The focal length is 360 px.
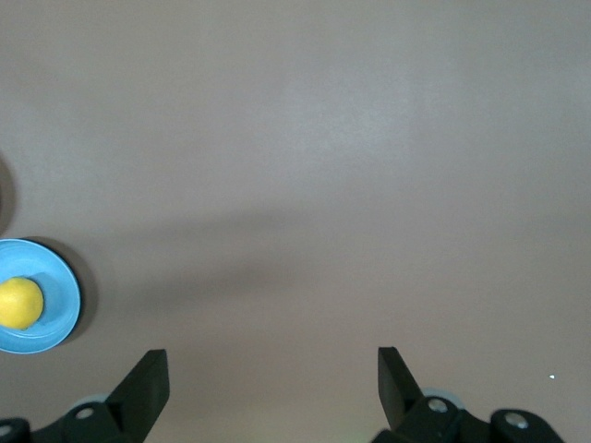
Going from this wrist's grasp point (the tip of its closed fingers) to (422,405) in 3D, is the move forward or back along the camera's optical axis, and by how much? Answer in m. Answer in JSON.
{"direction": "back", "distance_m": 0.058}

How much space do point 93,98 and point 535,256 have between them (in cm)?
77.2

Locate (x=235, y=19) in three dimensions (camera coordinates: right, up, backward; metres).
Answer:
(-0.094, 0.310, -0.541)

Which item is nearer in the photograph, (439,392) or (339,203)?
(339,203)

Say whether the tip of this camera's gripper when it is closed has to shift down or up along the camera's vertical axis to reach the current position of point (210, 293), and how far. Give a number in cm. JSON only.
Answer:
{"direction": "down", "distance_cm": 6.0}

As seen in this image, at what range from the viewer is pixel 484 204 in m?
0.592

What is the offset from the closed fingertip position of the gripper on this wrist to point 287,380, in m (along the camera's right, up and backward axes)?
(-0.007, -0.223, -0.473)

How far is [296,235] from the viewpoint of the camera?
59.5cm

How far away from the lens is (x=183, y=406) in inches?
25.25

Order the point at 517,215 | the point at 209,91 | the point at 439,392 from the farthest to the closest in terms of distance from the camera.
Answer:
the point at 439,392
the point at 517,215
the point at 209,91

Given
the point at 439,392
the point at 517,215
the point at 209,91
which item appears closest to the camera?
the point at 209,91

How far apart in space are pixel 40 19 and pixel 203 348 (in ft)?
1.904

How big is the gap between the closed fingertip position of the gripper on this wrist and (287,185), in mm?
436

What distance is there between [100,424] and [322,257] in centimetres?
51.3

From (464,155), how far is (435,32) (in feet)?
0.643

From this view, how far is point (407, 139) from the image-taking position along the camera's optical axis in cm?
57.4

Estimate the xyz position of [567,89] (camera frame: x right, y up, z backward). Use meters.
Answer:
(0.430, 0.212, -0.564)

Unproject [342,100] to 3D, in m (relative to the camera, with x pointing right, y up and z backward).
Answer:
(0.070, 0.194, -0.563)

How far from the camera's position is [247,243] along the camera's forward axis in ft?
1.956

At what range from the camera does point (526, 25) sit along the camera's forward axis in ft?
1.798

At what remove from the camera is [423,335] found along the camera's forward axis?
0.627 m

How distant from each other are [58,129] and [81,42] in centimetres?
13.8

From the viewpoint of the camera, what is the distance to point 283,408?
64.5cm

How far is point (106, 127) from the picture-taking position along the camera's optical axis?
1.849 ft

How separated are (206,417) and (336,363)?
0.258 m

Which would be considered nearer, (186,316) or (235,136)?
(235,136)

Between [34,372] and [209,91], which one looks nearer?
[209,91]
